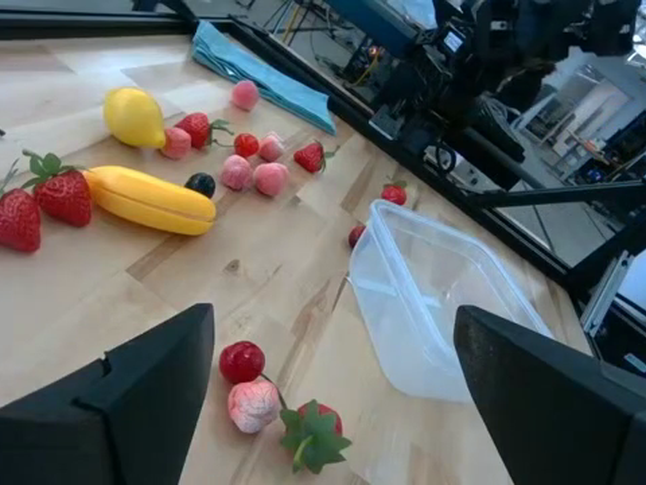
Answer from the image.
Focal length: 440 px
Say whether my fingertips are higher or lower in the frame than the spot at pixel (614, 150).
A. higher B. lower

B

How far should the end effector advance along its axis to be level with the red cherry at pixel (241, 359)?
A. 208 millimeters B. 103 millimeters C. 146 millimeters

C

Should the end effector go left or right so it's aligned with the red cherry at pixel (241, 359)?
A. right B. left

B

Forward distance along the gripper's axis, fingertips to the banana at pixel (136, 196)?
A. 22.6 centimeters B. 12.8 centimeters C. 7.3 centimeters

A

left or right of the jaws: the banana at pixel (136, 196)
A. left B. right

A

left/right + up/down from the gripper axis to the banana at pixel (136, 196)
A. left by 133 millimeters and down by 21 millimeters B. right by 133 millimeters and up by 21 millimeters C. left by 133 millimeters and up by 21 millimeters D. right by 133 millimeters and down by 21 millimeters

A

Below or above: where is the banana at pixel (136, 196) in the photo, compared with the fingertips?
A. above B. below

A

